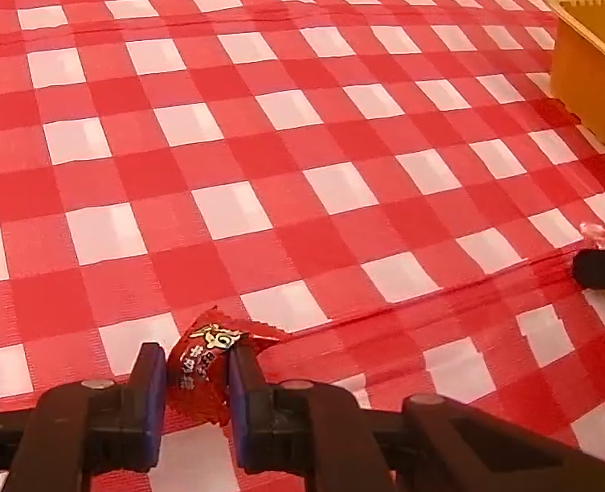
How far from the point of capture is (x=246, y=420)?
0.336ft

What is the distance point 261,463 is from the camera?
9.8cm

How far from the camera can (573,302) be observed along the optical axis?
27.4 cm

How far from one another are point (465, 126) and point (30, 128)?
24.1 centimetres

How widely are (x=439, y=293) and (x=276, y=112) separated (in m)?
0.126

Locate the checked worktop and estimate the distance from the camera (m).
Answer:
(55, 104), 0.270 m

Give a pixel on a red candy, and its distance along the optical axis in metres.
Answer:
(207,358), 0.145 metres

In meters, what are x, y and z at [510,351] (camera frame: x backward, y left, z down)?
(-0.246, -0.091, 0.046)

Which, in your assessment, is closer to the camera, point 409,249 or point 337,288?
point 337,288

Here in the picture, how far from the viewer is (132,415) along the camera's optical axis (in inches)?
3.77

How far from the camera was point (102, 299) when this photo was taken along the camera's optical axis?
0.698 ft

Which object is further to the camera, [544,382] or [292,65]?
[292,65]

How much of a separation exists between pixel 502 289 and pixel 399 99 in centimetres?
13.4

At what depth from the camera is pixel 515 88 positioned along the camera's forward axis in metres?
0.390

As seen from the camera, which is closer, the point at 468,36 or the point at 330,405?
the point at 330,405

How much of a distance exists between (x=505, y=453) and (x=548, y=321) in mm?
197

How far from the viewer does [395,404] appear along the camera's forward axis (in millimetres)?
216

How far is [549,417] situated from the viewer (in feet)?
0.759

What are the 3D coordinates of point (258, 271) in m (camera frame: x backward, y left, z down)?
(-0.240, 0.018, 0.010)
